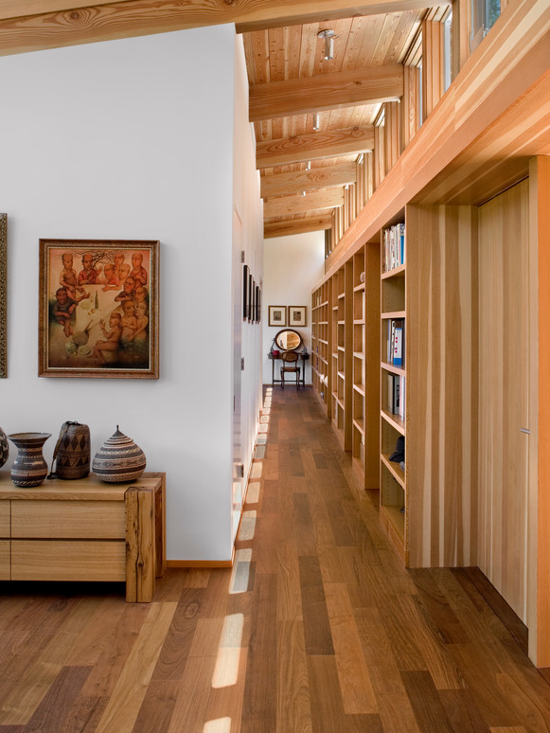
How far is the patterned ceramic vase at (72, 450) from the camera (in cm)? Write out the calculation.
Edges: (69, 420), (69, 479)
Physical span ≈ 31.8 cm
Apparent span = 479 − 420 = 59 px
Focal length ≈ 750 px
Depth = focal length × physical span ÷ apparent span = 750 × 31.8 ÷ 59 = 404.2 cm
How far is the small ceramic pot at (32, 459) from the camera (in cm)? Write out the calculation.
Edges: (29, 432), (29, 487)
Physical span ≈ 28.7 cm
Apparent span = 487 − 432 = 55 px
Depth = focal length × physical span ÷ apparent span = 750 × 28.7 ÷ 55 = 391.4 cm
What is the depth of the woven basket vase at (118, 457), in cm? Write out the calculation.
Edges: (132, 439), (100, 480)
Physical span ≈ 27.4 cm
Apparent span = √((132 − 100)² + (480 − 439)²) = 52 px
Depth = focal length × physical span ÷ apparent span = 750 × 27.4 ÷ 52 = 395.2 cm
